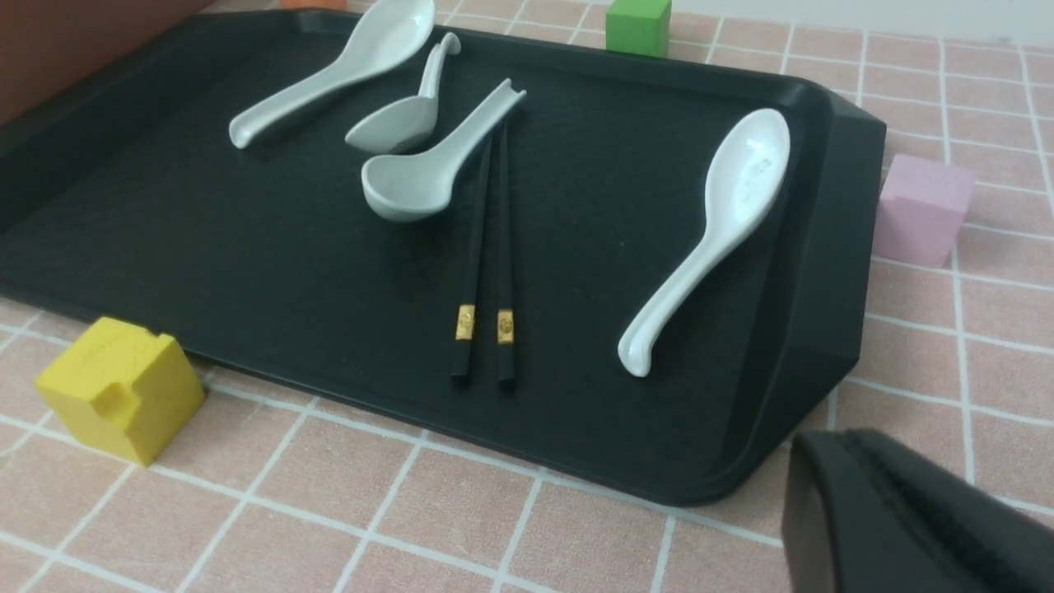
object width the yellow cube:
5.4cm
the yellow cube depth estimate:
26.9cm
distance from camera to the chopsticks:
36.1cm
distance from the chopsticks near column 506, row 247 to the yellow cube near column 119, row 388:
17.4cm
